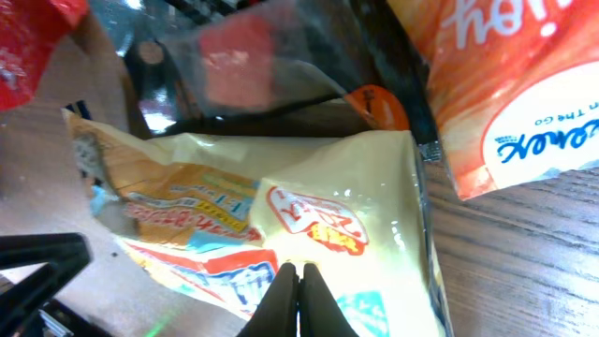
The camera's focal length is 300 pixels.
Q1. Which lies at a shorter distance from the camera: the spot at pixel [282, 290] or the spot at pixel [368, 320]?
A1. spot at pixel [282, 290]

Q2. Need to know the nearer one: the spot at pixel [52, 158] or the spot at pixel [432, 68].
A2. spot at pixel [432, 68]

Q3. What distance separates the spot at pixel [367, 284] from the camera (centimeters)? Number only.
A3. 11.5

Q4. What is the true 3D distance from the spot at pixel [52, 158] to the spot at pixel [368, 320] (centimeters)? Number only.
A4. 30.4

Q5. Camera-to-spot at pixel [58, 180] range (centimeters)? Number only.
A5. 29.0

Q6. At what distance from the camera does the spot at pixel [524, 321] appear (centimeters)? Number only.
A6. 12.2

Q7. Can you estimate how far the spot at pixel [432, 68] is from the spot at pixel [58, 180] (centimeters)? Number only.
A7. 34.3

